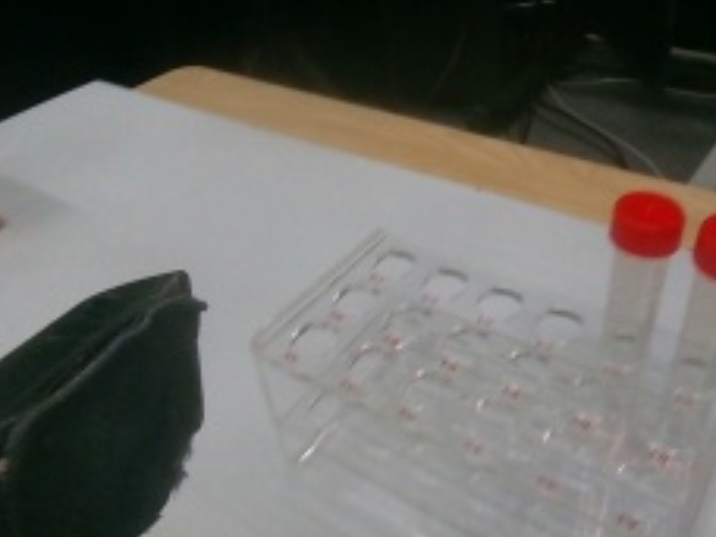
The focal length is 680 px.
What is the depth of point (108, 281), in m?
0.384
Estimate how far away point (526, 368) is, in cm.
22.8
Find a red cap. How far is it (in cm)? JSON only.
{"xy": [648, 215], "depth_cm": 19.5}
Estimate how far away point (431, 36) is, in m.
1.567
